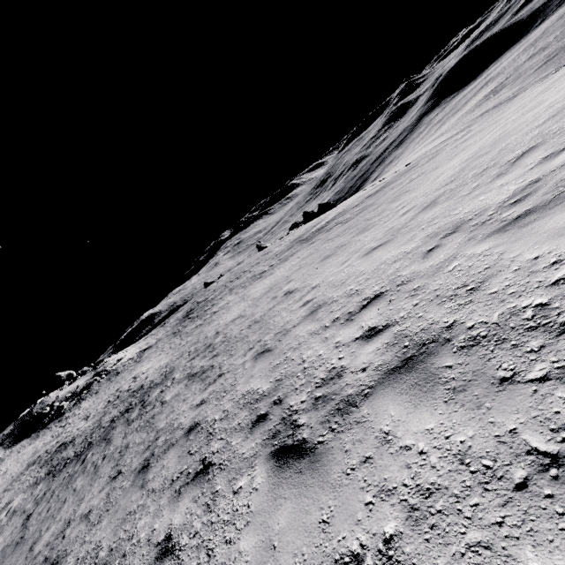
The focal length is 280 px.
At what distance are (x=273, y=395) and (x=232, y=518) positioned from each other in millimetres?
1892

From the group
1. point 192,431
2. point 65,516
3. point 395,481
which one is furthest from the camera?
point 65,516

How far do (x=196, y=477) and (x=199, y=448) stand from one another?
2.76 ft

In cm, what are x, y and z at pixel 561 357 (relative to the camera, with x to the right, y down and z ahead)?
(184, 49, 186)

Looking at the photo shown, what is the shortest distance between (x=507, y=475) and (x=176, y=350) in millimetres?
24012

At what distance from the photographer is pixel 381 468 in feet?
7.42

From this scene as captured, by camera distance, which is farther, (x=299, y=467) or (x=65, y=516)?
(x=65, y=516)

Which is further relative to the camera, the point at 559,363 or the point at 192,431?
the point at 192,431

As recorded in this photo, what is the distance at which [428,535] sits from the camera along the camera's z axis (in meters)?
1.67

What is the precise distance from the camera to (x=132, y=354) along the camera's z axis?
155 ft

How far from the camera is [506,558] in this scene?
4.46 feet

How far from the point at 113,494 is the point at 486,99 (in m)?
88.3

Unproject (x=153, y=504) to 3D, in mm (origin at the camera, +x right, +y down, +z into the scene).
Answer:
(-2359, 4049, 5152)

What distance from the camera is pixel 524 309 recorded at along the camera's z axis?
93.6 inches

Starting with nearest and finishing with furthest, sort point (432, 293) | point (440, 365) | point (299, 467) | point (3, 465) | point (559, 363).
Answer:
1. point (559, 363)
2. point (440, 365)
3. point (299, 467)
4. point (432, 293)
5. point (3, 465)

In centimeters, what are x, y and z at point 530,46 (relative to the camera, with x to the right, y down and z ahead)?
(6591, -6285, 7519)

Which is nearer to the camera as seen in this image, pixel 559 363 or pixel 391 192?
pixel 559 363

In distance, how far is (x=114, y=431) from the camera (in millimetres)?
14594

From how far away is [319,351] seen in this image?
4977 millimetres

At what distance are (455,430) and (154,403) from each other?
1388 centimetres

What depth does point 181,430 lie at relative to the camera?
23.9ft

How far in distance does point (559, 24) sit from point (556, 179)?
10955cm

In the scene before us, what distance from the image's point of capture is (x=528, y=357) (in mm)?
2039
